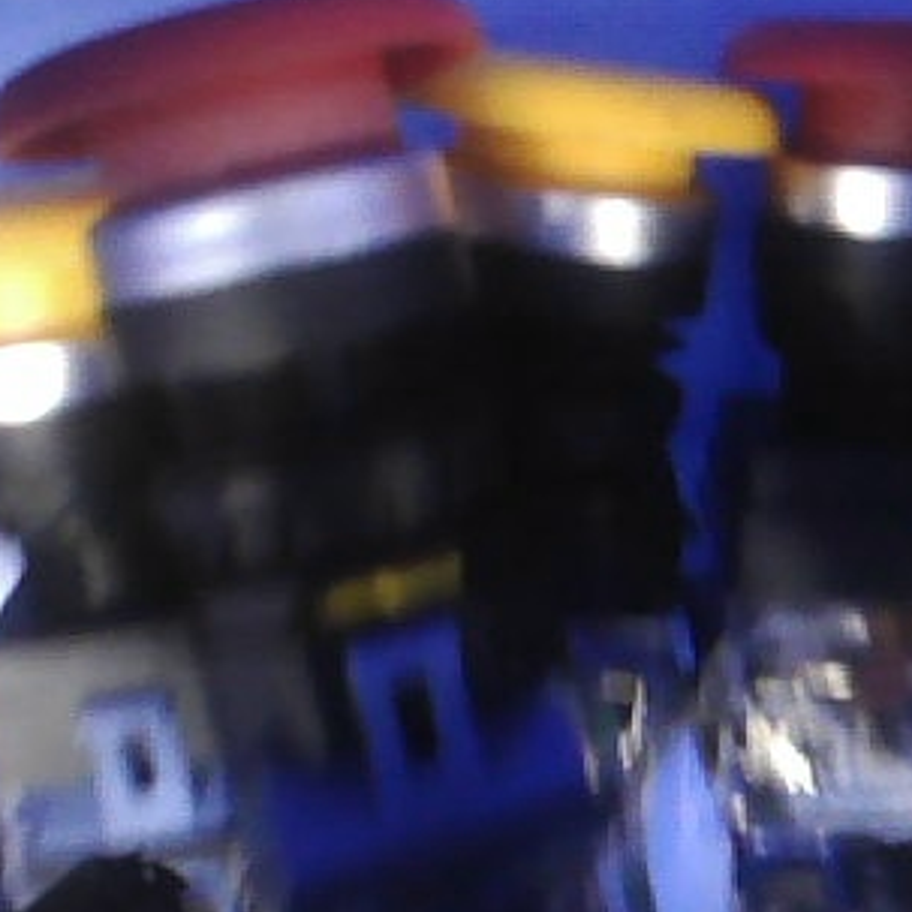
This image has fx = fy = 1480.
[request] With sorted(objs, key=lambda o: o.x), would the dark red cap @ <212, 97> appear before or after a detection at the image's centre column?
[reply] Before.
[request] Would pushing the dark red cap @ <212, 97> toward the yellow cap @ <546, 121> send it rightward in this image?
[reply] Yes.
